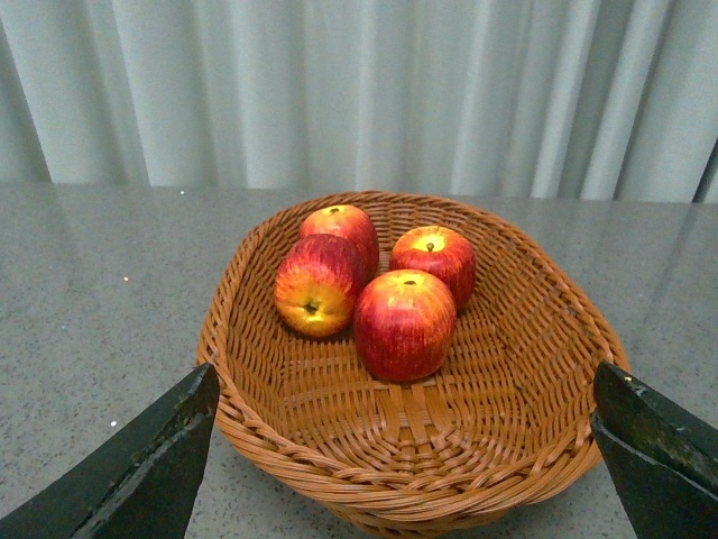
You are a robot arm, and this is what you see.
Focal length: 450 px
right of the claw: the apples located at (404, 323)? yes
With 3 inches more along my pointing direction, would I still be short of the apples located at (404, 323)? yes
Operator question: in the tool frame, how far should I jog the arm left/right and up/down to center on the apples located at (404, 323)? 0.8 inches right / 3.6 inches down
